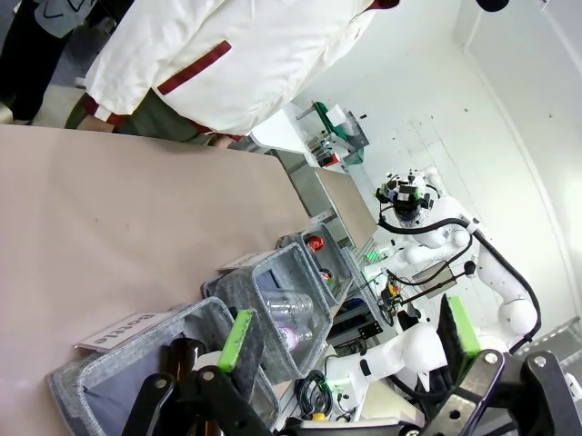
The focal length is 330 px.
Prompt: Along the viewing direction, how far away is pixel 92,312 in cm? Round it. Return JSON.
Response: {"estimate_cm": 36}

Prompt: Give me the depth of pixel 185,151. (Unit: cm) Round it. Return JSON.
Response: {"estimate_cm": 73}

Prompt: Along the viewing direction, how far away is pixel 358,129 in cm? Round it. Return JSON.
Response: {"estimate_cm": 264}

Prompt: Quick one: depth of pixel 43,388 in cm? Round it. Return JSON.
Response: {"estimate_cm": 25}

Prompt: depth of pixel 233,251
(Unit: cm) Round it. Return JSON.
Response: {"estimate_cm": 71}

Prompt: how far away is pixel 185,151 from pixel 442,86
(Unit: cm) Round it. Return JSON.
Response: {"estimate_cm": 343}

